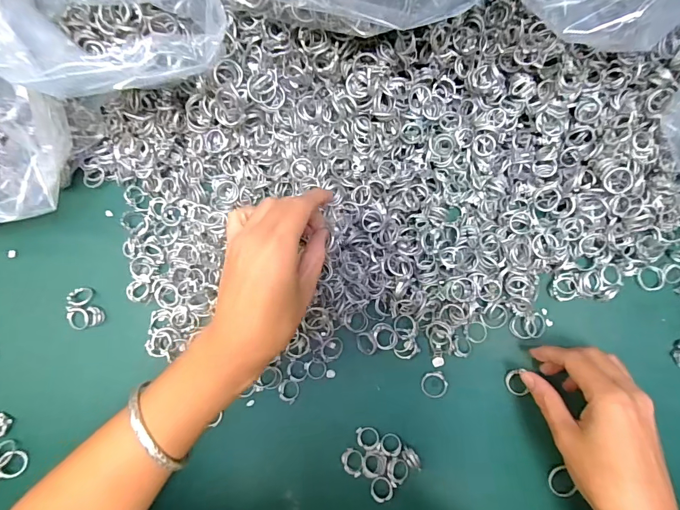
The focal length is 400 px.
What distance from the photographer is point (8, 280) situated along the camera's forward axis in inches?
14.72

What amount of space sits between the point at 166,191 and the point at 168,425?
0.215 m

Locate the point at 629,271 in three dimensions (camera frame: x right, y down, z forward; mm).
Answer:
(261, 15, 361)

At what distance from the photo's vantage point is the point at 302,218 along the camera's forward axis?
259 mm

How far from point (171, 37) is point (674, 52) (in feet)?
1.316

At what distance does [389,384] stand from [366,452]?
0.188 feet

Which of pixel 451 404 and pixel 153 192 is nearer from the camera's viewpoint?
pixel 451 404

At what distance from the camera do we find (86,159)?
38.1 cm

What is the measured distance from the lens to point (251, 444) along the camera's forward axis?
0.339 meters

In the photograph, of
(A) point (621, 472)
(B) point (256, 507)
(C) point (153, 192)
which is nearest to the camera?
(A) point (621, 472)

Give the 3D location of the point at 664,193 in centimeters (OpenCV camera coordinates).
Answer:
(27.2, -5.2, 33.6)

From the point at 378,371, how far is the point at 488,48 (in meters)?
0.293

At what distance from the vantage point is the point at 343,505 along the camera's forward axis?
0.326 m

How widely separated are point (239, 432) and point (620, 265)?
0.367 metres

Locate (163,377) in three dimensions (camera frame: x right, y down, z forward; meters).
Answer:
(-0.118, 0.082, 0.268)

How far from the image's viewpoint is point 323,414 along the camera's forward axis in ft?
1.127

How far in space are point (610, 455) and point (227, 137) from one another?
1.205 ft

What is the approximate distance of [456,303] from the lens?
350 millimetres

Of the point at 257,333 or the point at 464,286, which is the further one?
the point at 464,286

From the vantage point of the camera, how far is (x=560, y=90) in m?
0.340

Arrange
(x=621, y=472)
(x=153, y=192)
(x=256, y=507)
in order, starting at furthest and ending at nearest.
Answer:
(x=153, y=192) → (x=256, y=507) → (x=621, y=472)

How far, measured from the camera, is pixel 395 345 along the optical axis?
354mm

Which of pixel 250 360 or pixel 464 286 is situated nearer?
pixel 250 360
